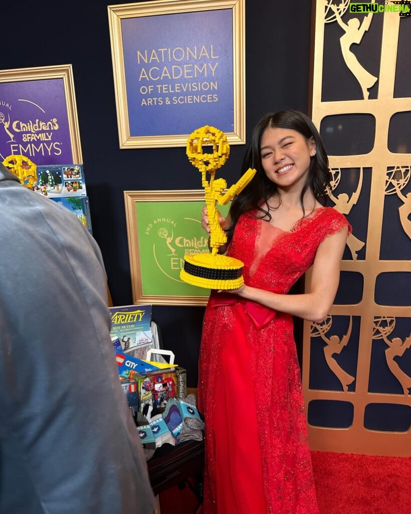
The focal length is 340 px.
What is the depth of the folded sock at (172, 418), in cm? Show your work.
Opposite edges: (167, 402), (178, 434)
Physical size ≈ 12.9 cm
Size in pixels = √((178 - 167)² + (434 - 402)²) = 34 px
Depth = focal length × physical size / size in pixels = 340 × 12.9 / 34 = 129.0 cm
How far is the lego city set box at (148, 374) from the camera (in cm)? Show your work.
Opposite edges: (113, 336), (184, 400)
Physical size ≈ 37.0 cm
Size in pixels = √((184 - 113)² + (400 - 336)²) = 96 px
Depth = focal length × physical size / size in pixels = 340 × 37.0 / 96 = 131.0 cm
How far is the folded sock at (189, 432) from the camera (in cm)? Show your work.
Opposite edges: (177, 436), (203, 436)
Physical size ≈ 9.1 cm
Size in pixels = 203 - 177 = 26 px
Depth = focal length × physical size / size in pixels = 340 × 9.1 / 26 = 119.0 cm
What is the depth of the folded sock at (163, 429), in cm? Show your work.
Opposite edges: (158, 414), (167, 443)
Physical size ≈ 11.0 cm
Size in pixels = √((167 - 158)² + (443 - 414)²) = 30 px
Depth = focal length × physical size / size in pixels = 340 × 11.0 / 30 = 124.7 cm
